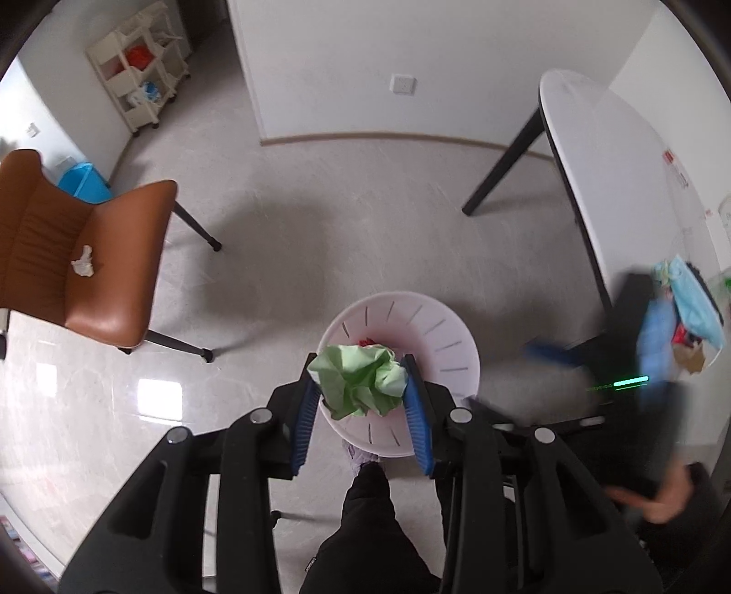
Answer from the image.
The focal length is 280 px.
1. Please tell me the depth of pixel x=203, y=110 as seen from the camera. I need it in inches.
49.3 inches
2. farther from camera: pixel x=312, y=134 or the white slatted trash basket at x=450, y=338?
Pixel x=312, y=134
3. From where the camera sits, does pixel x=292, y=145 lie nearer than pixel x=258, y=445? (Y/N)
N
4. Which is farther from the spot the photo was taken from, pixel x=245, y=70 or pixel x=201, y=206?
Pixel x=201, y=206
5. distance camera the pale tiled floor at x=320, y=229
I need it in inches.
40.9 inches
